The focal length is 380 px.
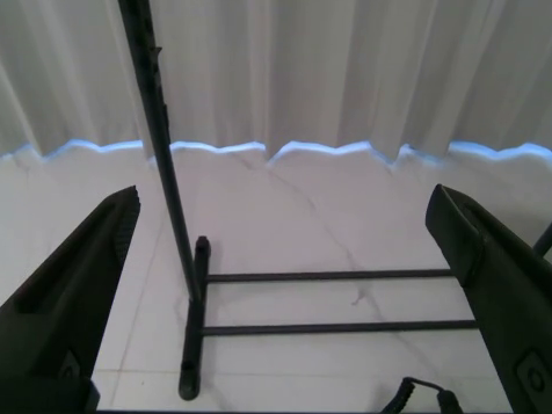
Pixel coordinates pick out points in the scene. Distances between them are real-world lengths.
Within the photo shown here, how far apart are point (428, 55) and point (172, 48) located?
2.531ft

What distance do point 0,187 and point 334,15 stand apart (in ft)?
3.862

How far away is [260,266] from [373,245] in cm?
32.0

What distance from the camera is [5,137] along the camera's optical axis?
1.259m

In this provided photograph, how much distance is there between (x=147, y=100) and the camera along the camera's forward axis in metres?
0.463

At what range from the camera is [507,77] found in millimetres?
1191

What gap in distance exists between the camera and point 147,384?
28.86 inches

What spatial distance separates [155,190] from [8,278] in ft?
1.520

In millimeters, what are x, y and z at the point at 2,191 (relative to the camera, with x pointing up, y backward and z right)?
(49, -1146, -882)

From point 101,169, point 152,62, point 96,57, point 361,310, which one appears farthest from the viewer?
point 101,169

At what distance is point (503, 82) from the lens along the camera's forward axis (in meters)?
1.206

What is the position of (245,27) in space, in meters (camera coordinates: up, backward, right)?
(0.531, -1.097, -0.091)

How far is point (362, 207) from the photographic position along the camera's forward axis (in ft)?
3.800

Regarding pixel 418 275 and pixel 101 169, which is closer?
pixel 418 275

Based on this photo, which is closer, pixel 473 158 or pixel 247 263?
pixel 247 263

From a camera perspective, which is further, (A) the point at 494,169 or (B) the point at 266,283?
(A) the point at 494,169

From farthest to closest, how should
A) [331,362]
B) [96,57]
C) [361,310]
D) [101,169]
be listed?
[101,169] → [96,57] → [361,310] → [331,362]

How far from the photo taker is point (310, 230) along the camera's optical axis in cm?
107.4

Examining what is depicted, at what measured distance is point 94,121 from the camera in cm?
127.6

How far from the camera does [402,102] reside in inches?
47.36

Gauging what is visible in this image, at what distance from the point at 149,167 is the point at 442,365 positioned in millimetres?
1021

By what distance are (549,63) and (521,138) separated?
0.922 feet

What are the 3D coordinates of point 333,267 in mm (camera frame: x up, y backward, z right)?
(-157, -977, 148)
